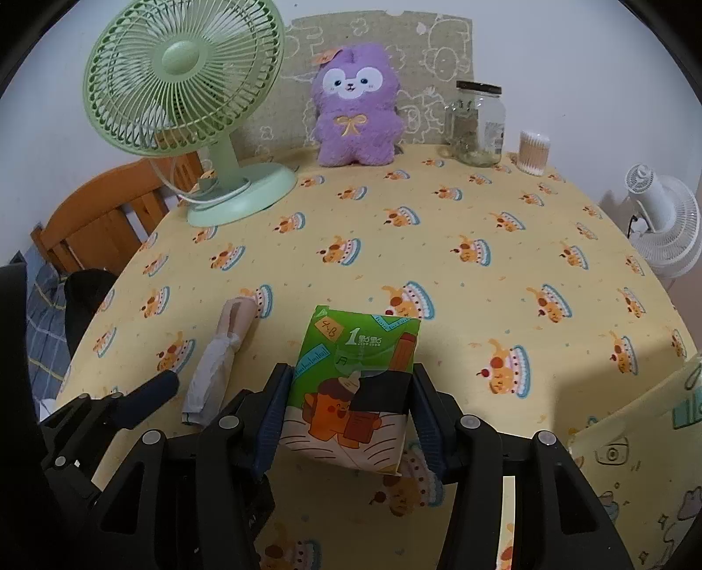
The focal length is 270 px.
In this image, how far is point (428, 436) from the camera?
8.0 cm

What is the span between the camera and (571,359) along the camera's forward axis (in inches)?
5.33

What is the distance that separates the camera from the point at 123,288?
24.8 cm

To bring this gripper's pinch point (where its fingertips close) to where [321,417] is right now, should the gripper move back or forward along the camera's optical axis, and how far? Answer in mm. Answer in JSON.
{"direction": "back", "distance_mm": 29}

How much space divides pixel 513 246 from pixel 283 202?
26.8 cm

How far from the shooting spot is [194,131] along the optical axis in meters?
0.198

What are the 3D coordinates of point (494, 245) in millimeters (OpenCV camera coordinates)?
(134, -52, 219)

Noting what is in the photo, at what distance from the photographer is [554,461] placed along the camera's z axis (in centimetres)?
5.0

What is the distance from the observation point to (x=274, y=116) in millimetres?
403

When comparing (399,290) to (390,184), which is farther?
(390,184)

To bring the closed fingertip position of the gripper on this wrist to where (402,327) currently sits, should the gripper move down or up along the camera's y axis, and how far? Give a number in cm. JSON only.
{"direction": "up", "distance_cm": 2.5}

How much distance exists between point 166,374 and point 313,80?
19.17 inches

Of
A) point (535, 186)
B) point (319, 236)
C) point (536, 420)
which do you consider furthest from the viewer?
point (535, 186)

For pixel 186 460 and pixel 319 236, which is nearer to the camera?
pixel 186 460

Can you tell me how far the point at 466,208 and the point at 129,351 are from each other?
37.0 centimetres

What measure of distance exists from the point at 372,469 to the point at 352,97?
1.366 ft

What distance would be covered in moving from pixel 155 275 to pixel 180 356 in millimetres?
143

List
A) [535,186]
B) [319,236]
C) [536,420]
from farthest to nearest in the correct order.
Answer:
[535,186] → [319,236] → [536,420]

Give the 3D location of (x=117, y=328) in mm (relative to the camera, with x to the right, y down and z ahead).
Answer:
(-239, 27, 203)

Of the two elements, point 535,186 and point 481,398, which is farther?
point 535,186

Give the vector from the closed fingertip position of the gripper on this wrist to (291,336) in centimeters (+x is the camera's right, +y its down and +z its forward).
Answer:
(-4.0, -1.3, 4.9)

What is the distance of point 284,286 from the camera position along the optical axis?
0.212 m

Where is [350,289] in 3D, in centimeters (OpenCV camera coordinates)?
(0.1, -1.0, 20.2)

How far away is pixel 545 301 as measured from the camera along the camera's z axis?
0.170 m

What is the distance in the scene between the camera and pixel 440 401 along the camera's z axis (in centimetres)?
8.7

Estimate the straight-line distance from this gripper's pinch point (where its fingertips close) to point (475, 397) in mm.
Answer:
73

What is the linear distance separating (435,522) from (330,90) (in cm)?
47.8
